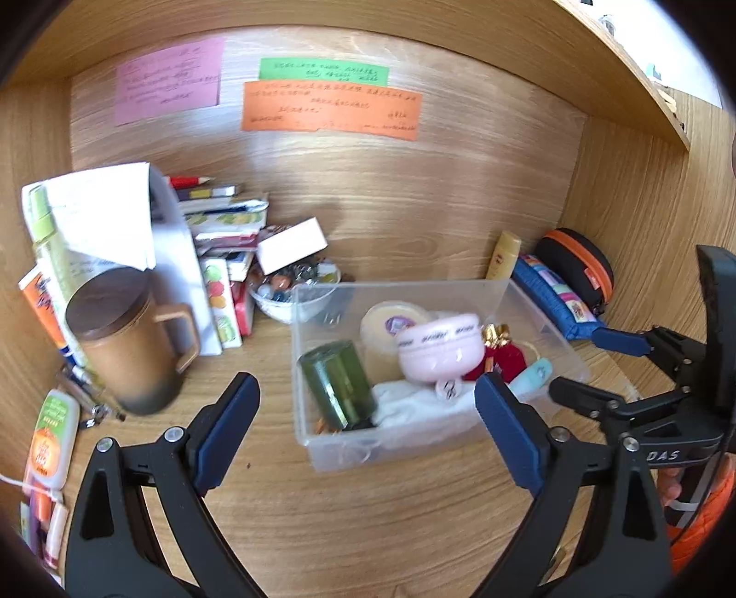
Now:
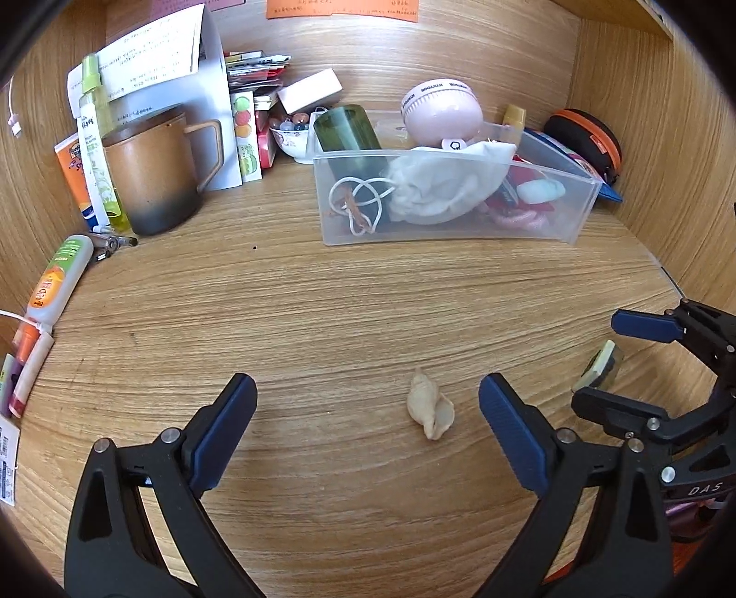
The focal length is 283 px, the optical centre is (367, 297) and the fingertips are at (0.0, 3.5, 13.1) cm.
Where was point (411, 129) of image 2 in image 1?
[404, 369]
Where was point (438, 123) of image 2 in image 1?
[435, 372]
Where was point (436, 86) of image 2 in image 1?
[440, 336]
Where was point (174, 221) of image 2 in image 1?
[159, 405]
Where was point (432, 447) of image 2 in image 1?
out of view
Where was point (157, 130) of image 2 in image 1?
[125, 331]
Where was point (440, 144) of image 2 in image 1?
[434, 385]
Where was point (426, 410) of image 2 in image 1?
out of view
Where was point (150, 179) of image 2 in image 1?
[128, 376]
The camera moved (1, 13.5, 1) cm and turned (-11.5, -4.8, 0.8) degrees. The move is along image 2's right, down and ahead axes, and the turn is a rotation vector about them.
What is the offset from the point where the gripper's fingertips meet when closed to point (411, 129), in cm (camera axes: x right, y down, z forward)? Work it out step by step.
Match in image 1: (404, 369)
Lens distortion: too large to triangulate
Depth ≈ 18.1 cm
Right of the camera ≈ 3.2 cm
Down from the camera ≈ -12.5 cm
From the fingertips = (right, down, depth) - fingertips = (3.2, -12.5, 18.1) - (0.0, 3.5, 13.1) = (3.2, -16.0, 5.0) cm
Would the fingertips close on that exact spot? no
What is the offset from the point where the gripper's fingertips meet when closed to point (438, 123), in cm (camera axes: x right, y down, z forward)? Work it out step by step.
Match in image 1: (435, 372)
Lens distortion: too large to triangulate
Depth ≈ 16.6 cm
Right of the camera ≈ 4.9 cm
Down from the camera ≈ -12.1 cm
From the fingertips = (right, down, depth) - fingertips = (4.9, -12.1, 16.6) - (0.0, 3.5, 13.1) = (4.9, -15.6, 3.5) cm
Would the fingertips close on that exact spot? no
